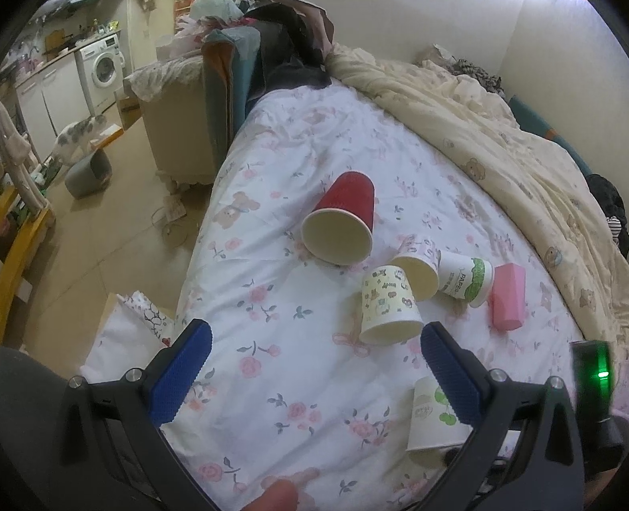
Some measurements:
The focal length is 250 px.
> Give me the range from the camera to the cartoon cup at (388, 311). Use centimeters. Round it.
Close to 22 cm.
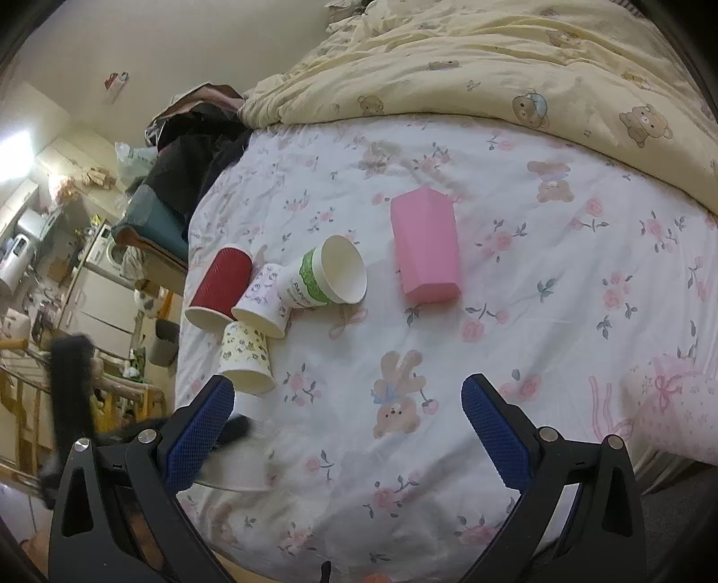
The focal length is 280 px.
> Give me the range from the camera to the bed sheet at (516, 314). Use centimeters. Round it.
Close to 20 cm.
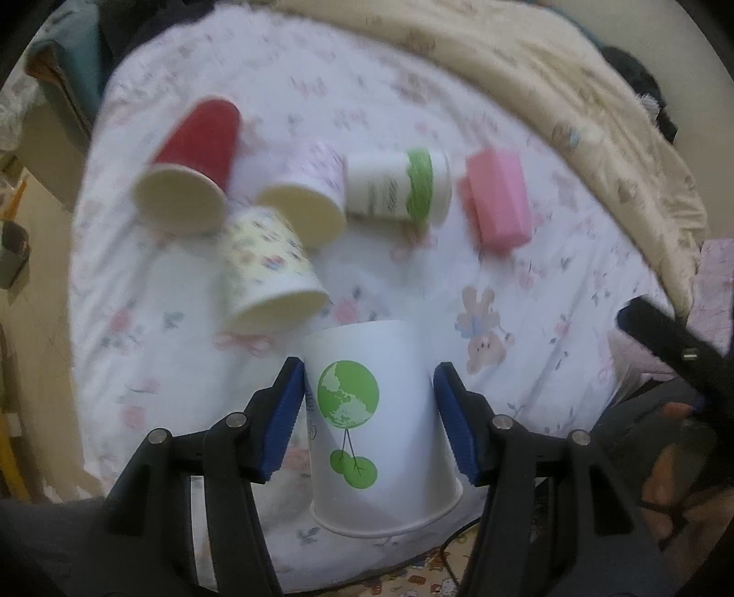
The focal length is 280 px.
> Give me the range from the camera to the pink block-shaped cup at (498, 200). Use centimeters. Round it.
Close to 24 cm.
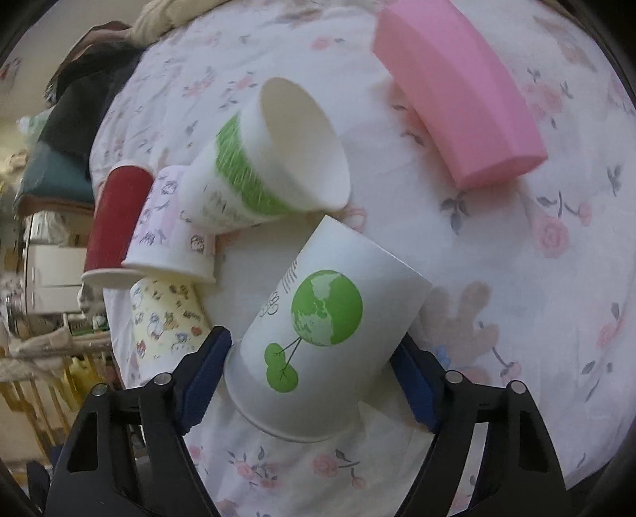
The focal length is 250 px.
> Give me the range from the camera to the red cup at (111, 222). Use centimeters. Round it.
Close to 17 cm.
